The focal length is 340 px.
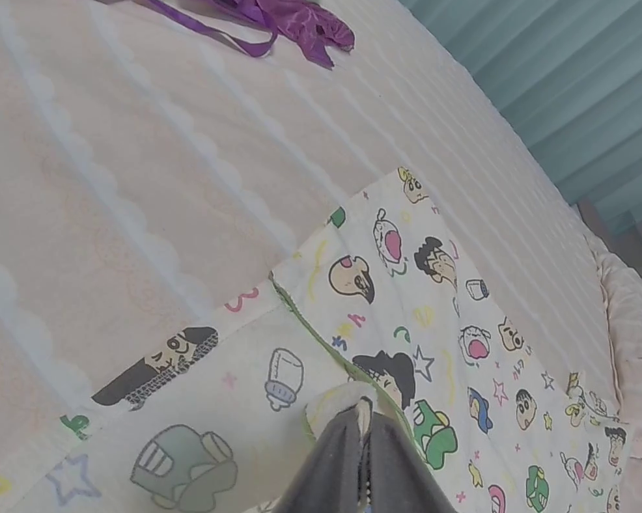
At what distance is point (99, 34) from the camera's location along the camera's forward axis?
0.706 feet

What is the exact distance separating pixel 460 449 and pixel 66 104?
36.2 centimetres

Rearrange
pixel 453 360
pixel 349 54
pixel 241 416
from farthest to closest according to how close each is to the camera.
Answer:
pixel 349 54 → pixel 453 360 → pixel 241 416

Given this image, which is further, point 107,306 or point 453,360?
point 453,360

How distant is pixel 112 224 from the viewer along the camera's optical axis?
0.172 meters

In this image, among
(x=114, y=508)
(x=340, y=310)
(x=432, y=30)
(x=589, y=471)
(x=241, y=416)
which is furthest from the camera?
(x=432, y=30)

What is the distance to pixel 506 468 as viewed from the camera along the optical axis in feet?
0.801

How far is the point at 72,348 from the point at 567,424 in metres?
0.478

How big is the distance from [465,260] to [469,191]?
6.79 inches

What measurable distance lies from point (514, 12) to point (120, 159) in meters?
1.458

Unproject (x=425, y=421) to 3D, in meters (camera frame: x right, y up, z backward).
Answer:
(0.071, -0.117, -0.216)

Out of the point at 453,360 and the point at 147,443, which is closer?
the point at 147,443

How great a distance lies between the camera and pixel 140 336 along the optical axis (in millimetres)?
157

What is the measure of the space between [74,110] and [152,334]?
153 mm

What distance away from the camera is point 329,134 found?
1.065ft

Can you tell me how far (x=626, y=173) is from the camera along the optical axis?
1098 mm

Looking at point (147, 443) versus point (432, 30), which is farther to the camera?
point (432, 30)

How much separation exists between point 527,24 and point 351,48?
1076mm

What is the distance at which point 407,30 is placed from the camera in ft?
2.597

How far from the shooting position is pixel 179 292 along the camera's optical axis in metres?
0.177

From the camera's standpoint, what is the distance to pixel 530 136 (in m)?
1.207

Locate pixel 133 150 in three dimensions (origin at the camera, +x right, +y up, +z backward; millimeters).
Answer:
(-121, 66, -197)

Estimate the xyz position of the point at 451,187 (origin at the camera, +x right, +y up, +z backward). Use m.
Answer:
(0.178, 0.094, -0.434)
